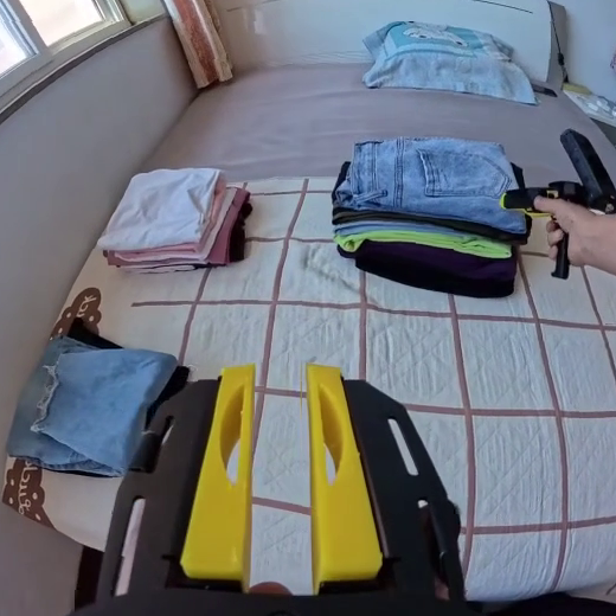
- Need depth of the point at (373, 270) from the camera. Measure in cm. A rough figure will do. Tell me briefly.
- The point at (373, 270) sits 73 centimetres from the camera.
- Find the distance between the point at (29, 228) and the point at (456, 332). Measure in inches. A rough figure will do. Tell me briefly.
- Between the point at (29, 228) and the point at (456, 332), the distance is 44 inches.
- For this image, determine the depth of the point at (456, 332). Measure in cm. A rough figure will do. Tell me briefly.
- The depth of the point at (456, 332) is 62 centimetres.
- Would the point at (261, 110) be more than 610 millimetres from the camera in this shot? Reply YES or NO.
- YES
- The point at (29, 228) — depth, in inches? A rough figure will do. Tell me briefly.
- The camera sees the point at (29, 228) at a depth of 29 inches.
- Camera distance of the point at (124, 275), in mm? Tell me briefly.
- In this image, the depth of the point at (124, 275) is roughly 861 millimetres.
